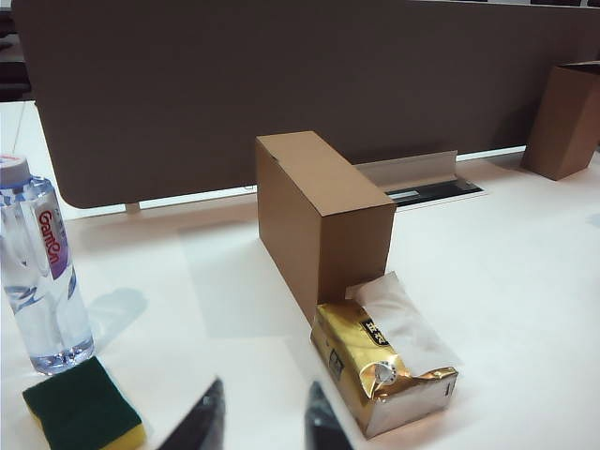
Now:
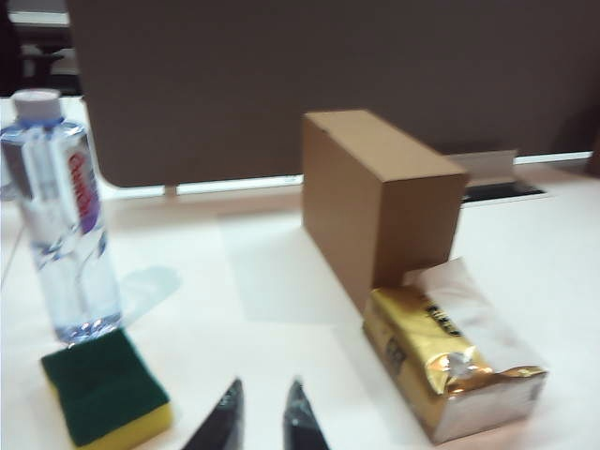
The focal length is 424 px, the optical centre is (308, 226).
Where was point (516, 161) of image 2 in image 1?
[457, 159]
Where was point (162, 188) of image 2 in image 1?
[124, 206]
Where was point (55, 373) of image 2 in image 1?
[37, 405]
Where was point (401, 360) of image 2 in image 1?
[341, 369]
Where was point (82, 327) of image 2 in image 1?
[58, 356]
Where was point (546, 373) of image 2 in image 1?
[457, 373]
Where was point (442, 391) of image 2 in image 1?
[370, 396]
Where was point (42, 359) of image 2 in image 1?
[24, 392]
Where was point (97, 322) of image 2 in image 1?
[71, 351]
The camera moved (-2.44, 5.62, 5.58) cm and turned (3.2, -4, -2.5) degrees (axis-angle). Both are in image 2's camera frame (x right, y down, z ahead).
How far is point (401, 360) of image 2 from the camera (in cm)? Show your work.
Same point in image 1: (341, 369)
Lens distortion: small
With the camera's turn undone = (341, 369) rotated by (-3.2, 4, 2.5) degrees = (365, 399)
Parallax in y = 399 - 360 = 39 px
Pixels from centre = 399 - 226 = 173 px
Depth = (focal length · move down - pixels from centre · move ahead) / parallax = (424 · 5.62 - 173 · 5.58) / 39 = (2382.88 - 965.34) / 39 = 1417.54 / 39 = 36.3 cm
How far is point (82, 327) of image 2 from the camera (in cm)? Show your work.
Same point in image 1: (58, 356)
Lens distortion: small
With the camera's turn undone = (58, 356) rotated by (-3.2, 4, 2.5) degrees = (87, 367)
Parallax in y = 367 - 327 = 40 px
Pixels from centre = 367 - 226 = 141 px
Depth = (focal length · move down - pixels from centre · move ahead) / parallax = (424 · 5.62 - 141 · 5.58) / 40 = (2382.88 - 786.78) / 40 = 1596.1 / 40 = 39.9 cm
